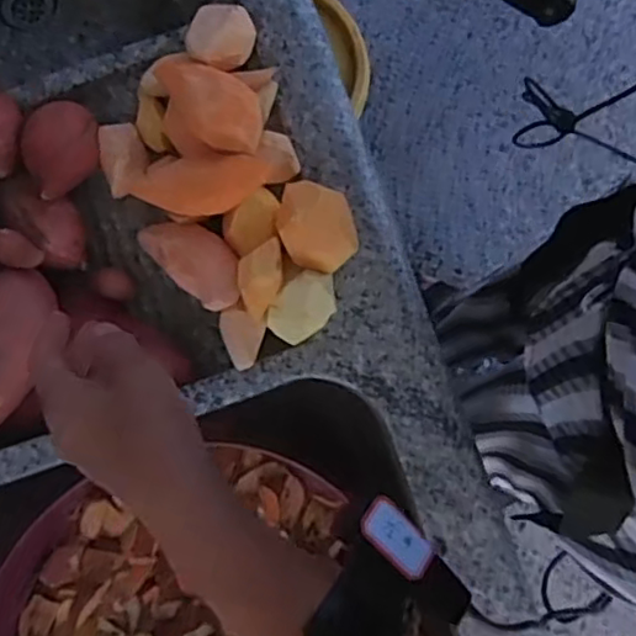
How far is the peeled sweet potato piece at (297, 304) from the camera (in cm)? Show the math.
Edges: (330, 275), (283, 343)
Actual size ≈ 6.2 cm
Size in pixels = √((330 - 283)² + (343 - 275)²) = 83 px
Focal length ≈ 750 px
Distance = focal length × actual size / size in pixels = 750 × 6.2 / 83 = 56.0 cm
